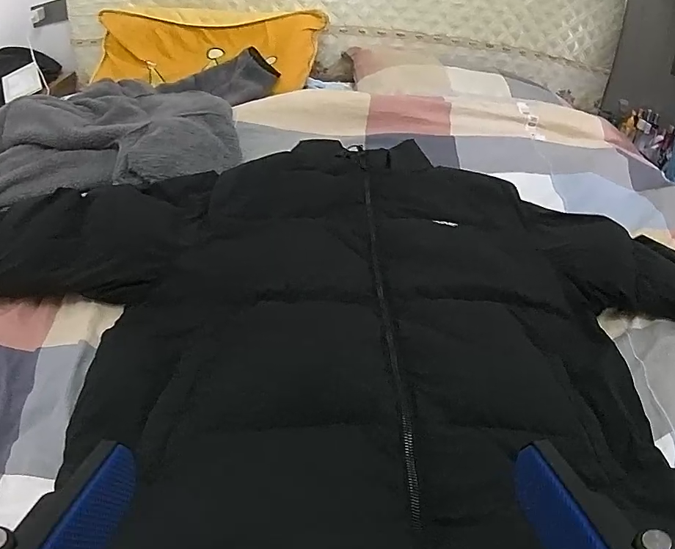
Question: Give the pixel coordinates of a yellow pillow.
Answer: <197, 43>

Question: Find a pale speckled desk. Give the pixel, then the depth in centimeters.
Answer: I can't see the pale speckled desk here.

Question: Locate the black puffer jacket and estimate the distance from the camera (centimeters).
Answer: <329, 359>, 39 centimeters

